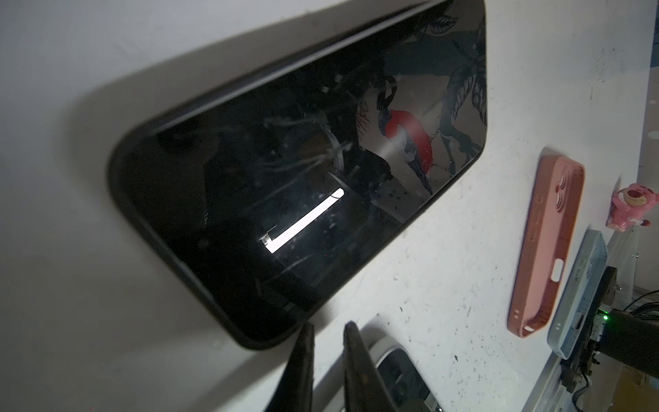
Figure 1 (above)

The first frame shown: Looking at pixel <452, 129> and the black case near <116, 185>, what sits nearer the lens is the black case near <116, 185>.
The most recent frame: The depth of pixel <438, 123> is 0.114 m.
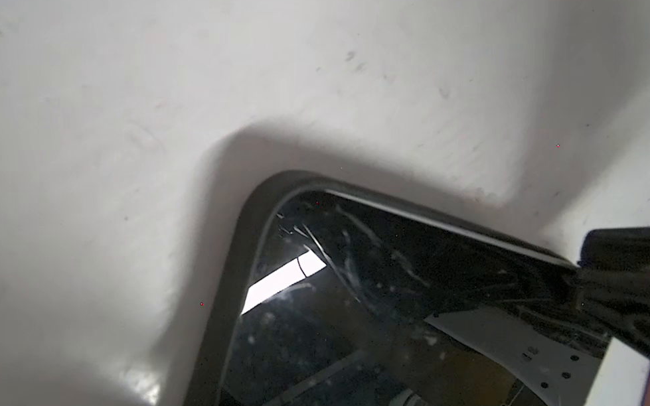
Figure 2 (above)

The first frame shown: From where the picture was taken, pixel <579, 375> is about 0.331 m away.
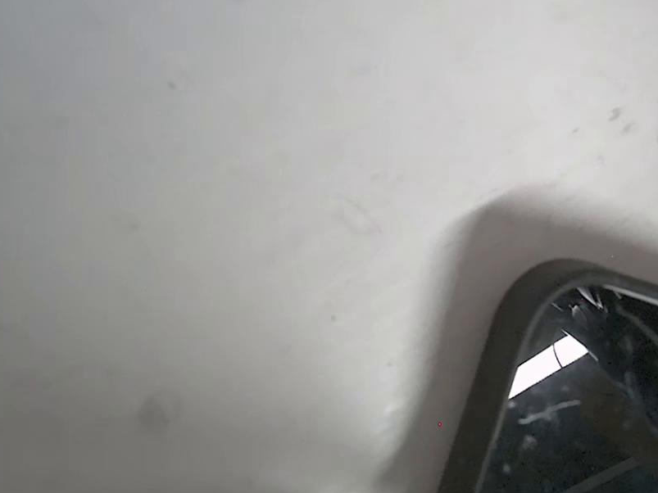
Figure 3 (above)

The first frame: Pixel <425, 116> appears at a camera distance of 0.108 m.
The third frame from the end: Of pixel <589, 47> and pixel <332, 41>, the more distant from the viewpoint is pixel <589, 47>.
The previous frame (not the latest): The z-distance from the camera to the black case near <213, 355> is 0.089 m.
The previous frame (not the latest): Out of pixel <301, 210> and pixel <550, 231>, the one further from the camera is pixel <550, 231>.
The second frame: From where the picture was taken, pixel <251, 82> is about 0.087 m away.
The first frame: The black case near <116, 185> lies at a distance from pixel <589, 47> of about 0.349 m.
